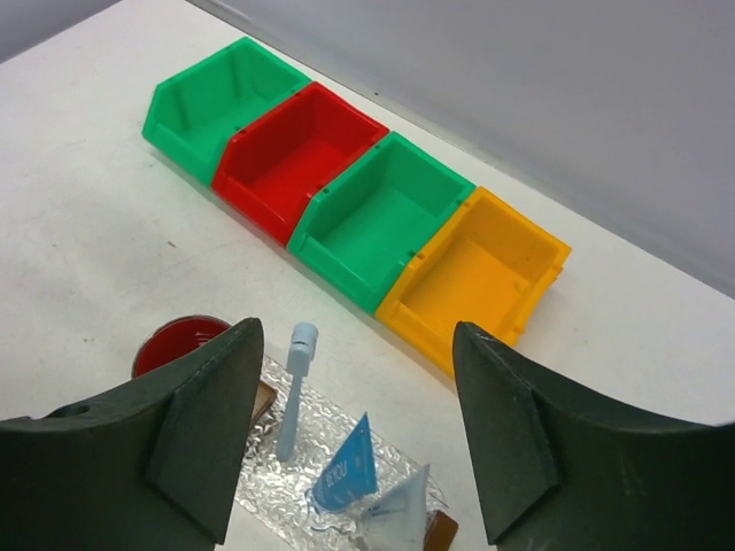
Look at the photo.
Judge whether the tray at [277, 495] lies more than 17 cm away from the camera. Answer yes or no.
Yes.
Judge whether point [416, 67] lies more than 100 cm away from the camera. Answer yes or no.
No.
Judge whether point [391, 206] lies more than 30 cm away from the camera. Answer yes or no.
Yes.
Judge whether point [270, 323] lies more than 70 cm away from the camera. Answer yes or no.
No.
